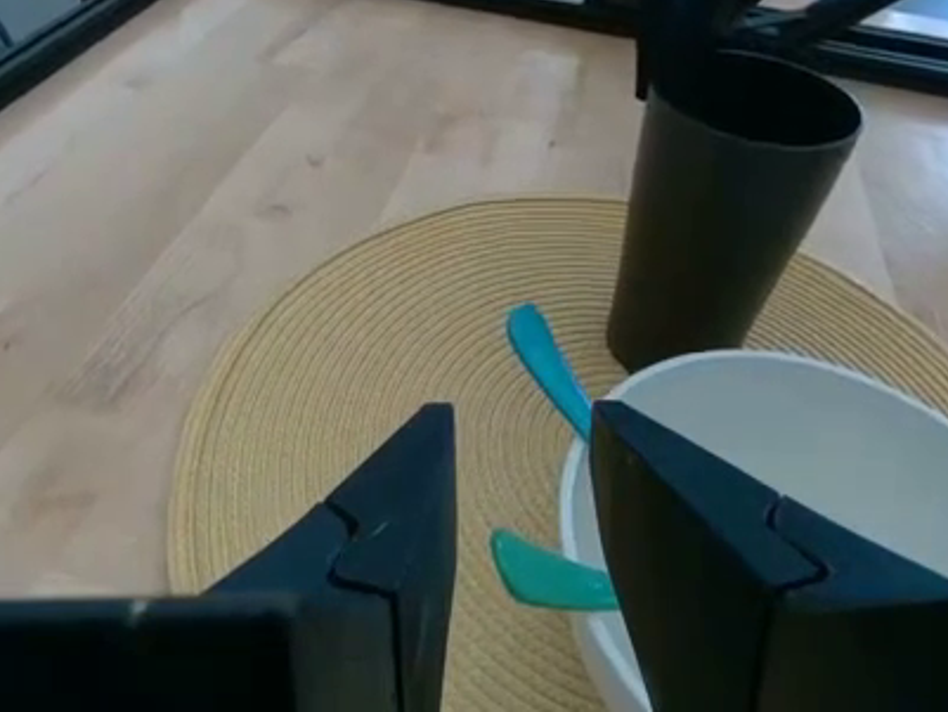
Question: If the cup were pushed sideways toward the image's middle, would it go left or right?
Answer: left

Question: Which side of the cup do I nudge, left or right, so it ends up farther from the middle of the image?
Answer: left

